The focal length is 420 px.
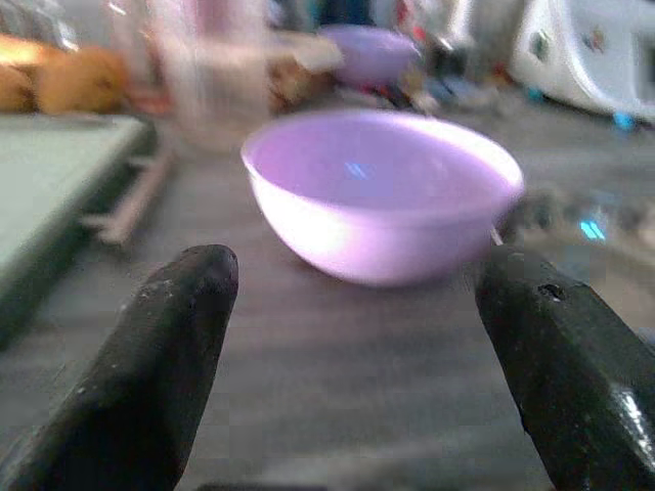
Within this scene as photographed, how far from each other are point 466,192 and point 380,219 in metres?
0.10

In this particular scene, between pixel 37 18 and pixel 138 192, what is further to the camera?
pixel 37 18

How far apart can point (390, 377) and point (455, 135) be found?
0.15 meters

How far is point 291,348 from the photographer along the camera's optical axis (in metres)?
0.19

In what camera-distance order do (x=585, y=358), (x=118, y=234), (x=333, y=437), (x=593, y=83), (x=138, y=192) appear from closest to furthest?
1. (x=585, y=358)
2. (x=333, y=437)
3. (x=118, y=234)
4. (x=138, y=192)
5. (x=593, y=83)

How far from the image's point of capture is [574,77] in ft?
1.61

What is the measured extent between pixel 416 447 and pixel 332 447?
0.03 meters

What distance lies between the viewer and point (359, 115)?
0.27 meters

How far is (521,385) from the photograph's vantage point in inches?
3.09

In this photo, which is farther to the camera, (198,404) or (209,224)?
(209,224)

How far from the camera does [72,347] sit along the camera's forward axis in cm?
18.1

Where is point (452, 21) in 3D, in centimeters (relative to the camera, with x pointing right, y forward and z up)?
(18.9, 63.9, 34.8)

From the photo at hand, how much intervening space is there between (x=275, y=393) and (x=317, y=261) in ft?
0.20

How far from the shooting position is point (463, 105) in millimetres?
530

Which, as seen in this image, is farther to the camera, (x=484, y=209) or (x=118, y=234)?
(x=118, y=234)

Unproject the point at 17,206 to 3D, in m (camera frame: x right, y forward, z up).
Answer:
(-0.183, 0.240, 0.023)

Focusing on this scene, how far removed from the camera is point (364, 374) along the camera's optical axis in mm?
176

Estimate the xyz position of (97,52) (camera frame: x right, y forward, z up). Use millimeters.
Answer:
(-249, 439, 207)

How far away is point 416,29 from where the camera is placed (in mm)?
631

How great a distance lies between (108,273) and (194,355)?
0.585 ft

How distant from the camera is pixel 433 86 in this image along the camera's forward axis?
0.57 metres

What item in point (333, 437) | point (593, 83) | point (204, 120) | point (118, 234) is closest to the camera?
point (333, 437)

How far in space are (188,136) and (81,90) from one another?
0.443 ft
